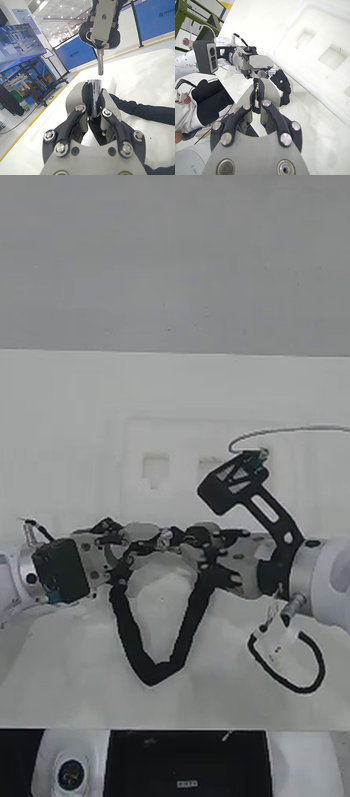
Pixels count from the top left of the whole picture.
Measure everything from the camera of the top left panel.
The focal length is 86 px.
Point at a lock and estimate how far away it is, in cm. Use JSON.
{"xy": [97, 89], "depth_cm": 11.2}
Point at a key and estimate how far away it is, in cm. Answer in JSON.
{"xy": [100, 60], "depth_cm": 11.4}
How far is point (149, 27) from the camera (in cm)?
215.8
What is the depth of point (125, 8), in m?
2.09
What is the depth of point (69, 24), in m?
4.70
